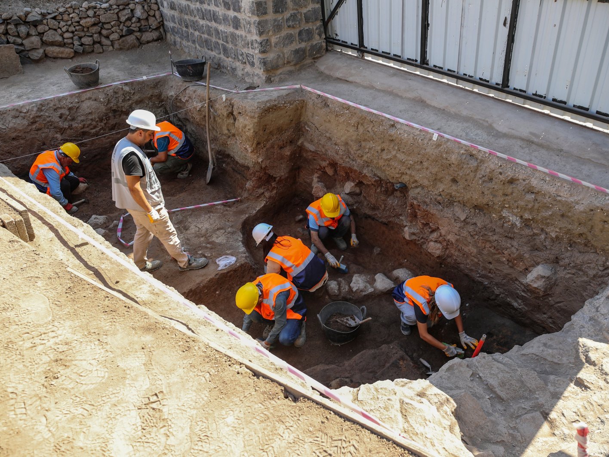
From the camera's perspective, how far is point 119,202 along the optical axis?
467 cm

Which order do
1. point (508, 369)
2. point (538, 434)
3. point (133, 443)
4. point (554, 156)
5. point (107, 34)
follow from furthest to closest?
point (107, 34)
point (554, 156)
point (508, 369)
point (538, 434)
point (133, 443)

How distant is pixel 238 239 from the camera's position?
5.99 m

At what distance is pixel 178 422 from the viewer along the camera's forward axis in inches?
88.7

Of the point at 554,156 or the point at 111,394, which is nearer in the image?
the point at 111,394

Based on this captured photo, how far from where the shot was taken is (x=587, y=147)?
434 cm

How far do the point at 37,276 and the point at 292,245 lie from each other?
2.47 metres

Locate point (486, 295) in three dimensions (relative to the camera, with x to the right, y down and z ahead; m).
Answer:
(1.99, 0.73, 4.99)

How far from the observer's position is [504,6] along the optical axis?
4887 millimetres

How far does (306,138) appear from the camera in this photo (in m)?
6.52

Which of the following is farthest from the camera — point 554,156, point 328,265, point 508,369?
point 328,265

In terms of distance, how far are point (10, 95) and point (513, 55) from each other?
7306 mm

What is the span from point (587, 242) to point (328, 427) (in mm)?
3052

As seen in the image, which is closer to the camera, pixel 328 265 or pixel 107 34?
pixel 328 265

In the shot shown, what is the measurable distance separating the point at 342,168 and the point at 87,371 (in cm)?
434

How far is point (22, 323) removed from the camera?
2.73 m

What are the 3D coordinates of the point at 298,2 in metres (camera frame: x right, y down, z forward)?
(-0.09, -3.22, 6.56)

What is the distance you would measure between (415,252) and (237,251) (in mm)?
2220

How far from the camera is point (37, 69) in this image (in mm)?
8163

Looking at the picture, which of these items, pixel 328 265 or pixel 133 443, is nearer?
pixel 133 443

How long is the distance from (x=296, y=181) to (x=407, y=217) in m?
1.99

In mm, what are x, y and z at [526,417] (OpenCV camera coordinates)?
(1406, 1197, 2898)

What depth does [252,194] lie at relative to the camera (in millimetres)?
6571
